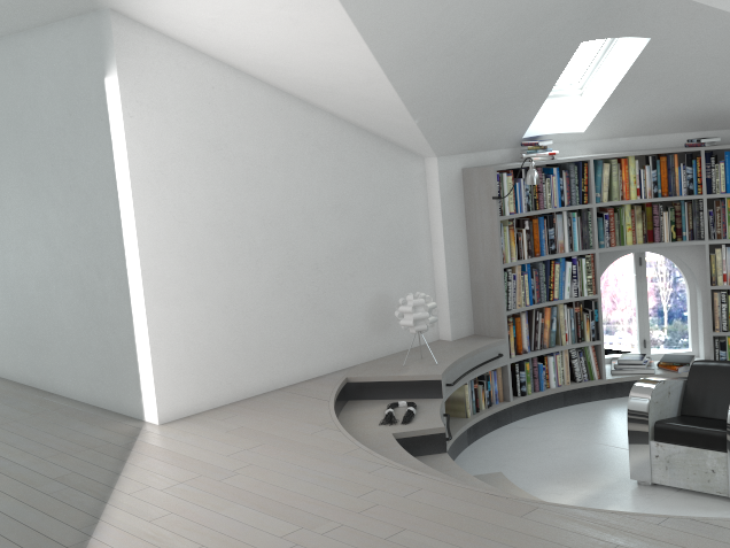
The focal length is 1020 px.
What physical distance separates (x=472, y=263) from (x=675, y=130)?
2.10 metres

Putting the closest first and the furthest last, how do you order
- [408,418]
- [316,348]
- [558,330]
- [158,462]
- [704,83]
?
[158,462] < [408,418] < [316,348] < [704,83] < [558,330]

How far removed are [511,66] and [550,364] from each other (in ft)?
8.70

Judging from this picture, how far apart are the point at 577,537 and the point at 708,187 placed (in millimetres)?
4791

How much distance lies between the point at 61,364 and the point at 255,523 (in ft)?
10.6

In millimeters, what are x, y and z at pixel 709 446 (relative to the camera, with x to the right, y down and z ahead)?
(2125, 1060, 6248)

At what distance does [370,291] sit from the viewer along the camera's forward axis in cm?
772

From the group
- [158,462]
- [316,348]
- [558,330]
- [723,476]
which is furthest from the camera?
[558,330]

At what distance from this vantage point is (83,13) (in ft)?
20.9

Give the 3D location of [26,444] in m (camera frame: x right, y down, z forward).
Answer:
(-2.10, 1.05, 6.40)

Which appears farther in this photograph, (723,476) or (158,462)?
(723,476)

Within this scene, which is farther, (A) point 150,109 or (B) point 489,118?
(B) point 489,118

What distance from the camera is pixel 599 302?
845 centimetres

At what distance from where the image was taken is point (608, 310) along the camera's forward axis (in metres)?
24.8

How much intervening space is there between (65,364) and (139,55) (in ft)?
7.91

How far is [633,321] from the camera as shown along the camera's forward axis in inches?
986

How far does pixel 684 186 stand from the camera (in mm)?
8342

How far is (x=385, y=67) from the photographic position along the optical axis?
616cm

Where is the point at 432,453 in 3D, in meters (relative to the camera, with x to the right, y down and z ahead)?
(0.43, 1.15, 6.55)

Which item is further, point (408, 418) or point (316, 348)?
point (316, 348)

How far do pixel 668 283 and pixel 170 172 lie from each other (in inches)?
815

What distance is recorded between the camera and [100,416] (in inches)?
271

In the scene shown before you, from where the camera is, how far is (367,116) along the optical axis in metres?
7.25
